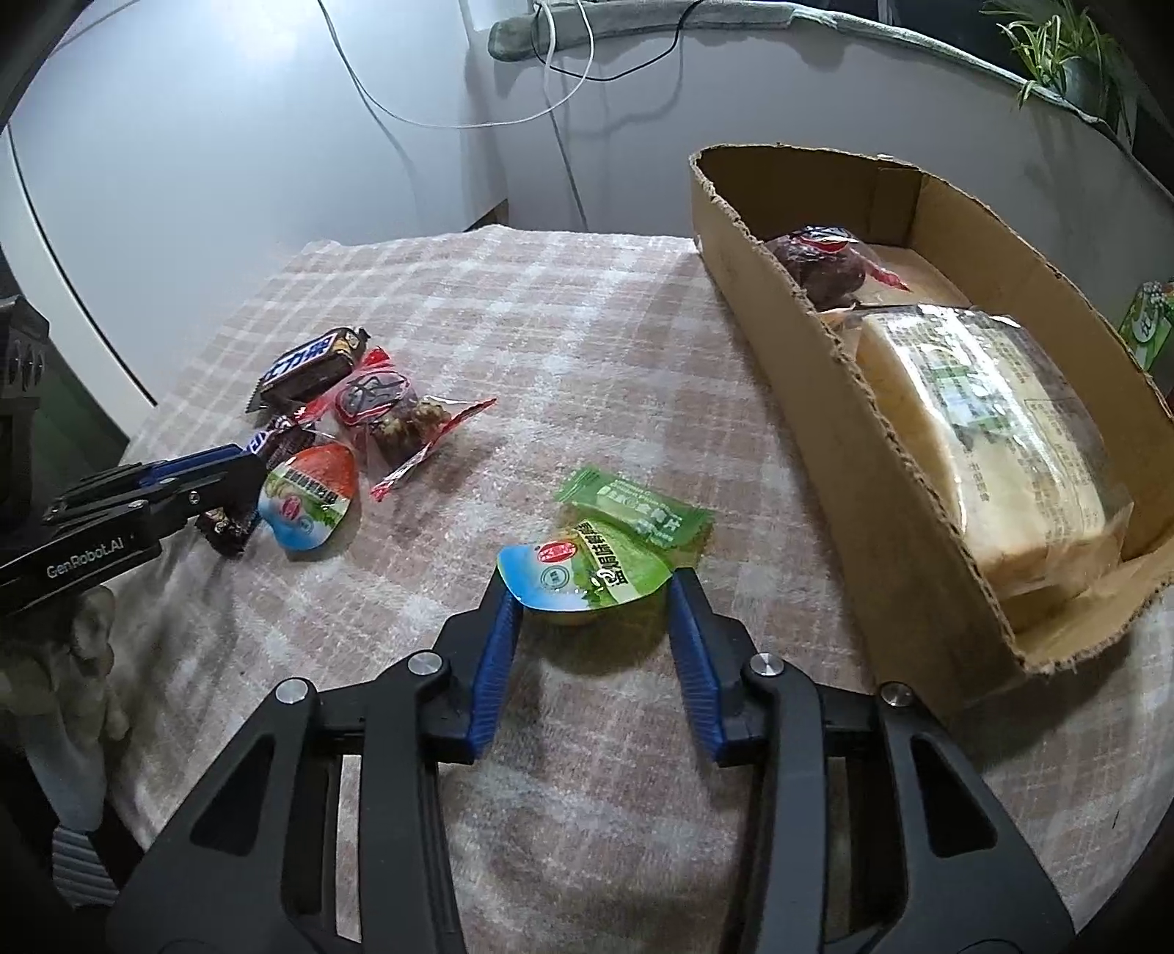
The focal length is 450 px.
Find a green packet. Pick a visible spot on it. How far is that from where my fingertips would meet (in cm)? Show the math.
Where the fingertips would meet: pixel (593, 588), depth ≈ 12.9 cm
Green packet: pixel (654, 518), depth ≈ 13.2 cm
Forward = object depth − fingertip depth = 13.2 − 12.9 = 0.3 cm
Right of the fingertips ≈ 1.8 cm
Down from the fingertips ≈ -2.0 cm
Straight-line distance = √(forward² + right² + down²) = √(0.3² + 1.8² + (-2.0)²) = 2.7 cm
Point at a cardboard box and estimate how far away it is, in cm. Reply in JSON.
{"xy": [935, 627], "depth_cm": 6.6}
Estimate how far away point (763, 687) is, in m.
0.068
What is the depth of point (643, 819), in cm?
8.8
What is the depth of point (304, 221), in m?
0.359
